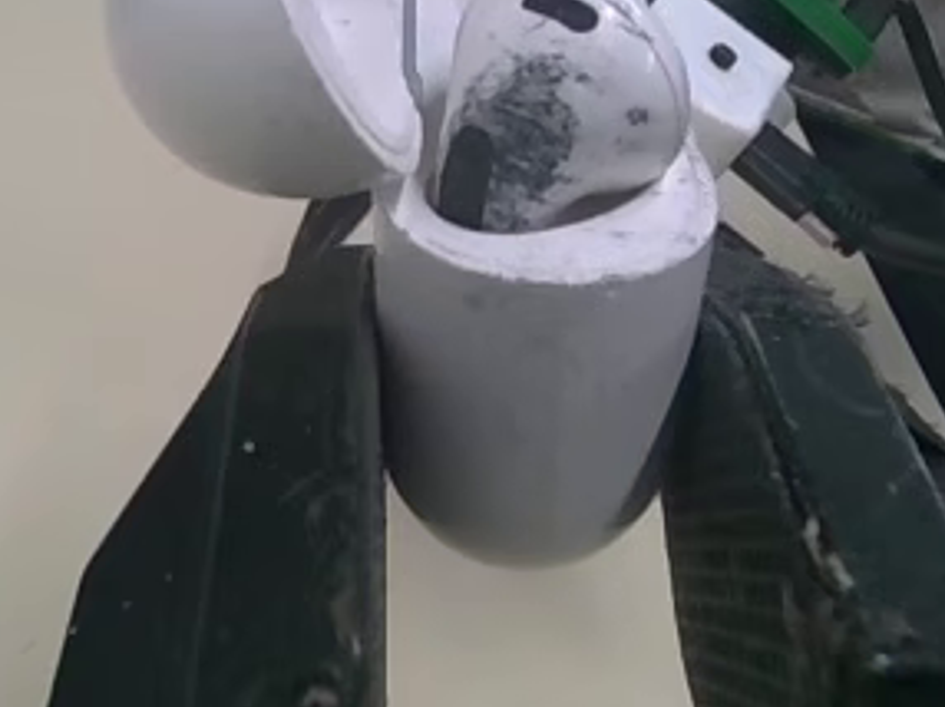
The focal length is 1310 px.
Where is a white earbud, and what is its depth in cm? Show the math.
Position in the image: (566, 94)
Endpoints: (452, 85), (687, 122)
Apparent span = √((687 − 452)² + (122 − 85)²) = 238 px
Actual span ≈ 1.3 cm
Distance = focal length × actual span ÷ apparent span = 1310 × 1.3 ÷ 238 = 7.2 cm
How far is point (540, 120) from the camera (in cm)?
7.2
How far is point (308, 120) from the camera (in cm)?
7.3
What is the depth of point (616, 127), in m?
0.07
